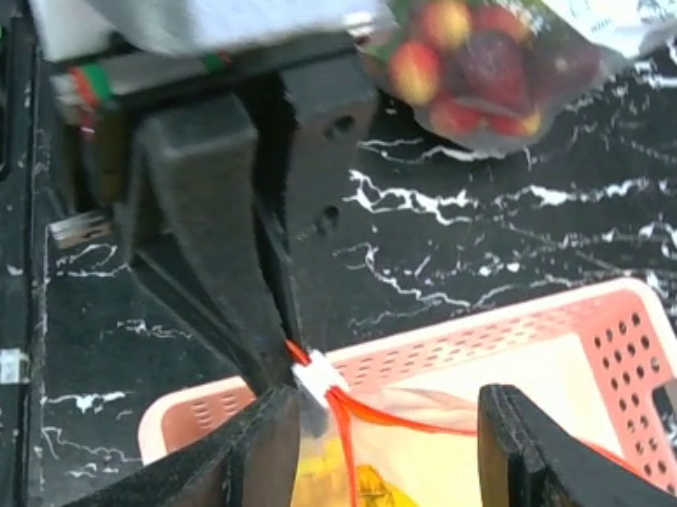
Would you say the pink basket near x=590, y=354 is left or right of the gripper? -> right
What distance is the pink basket from the camera at, in millimeters? -> 469
